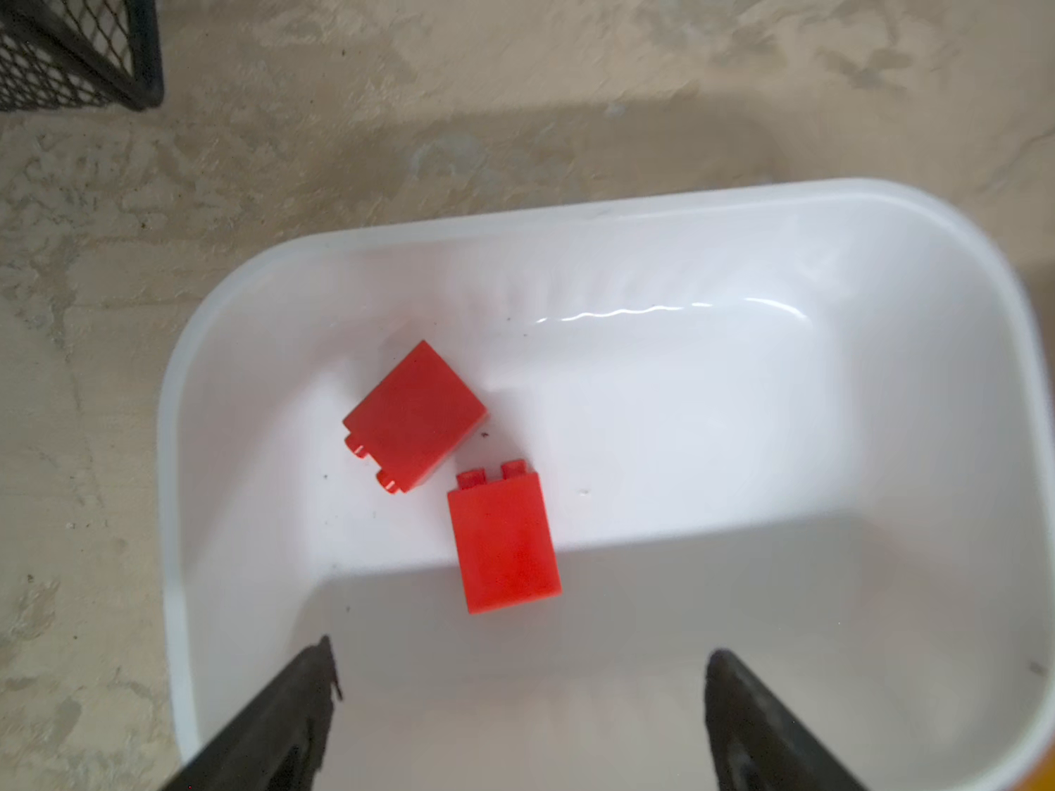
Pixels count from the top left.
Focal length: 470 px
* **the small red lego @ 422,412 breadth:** 3.8 cm
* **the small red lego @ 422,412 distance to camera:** 16.0 cm
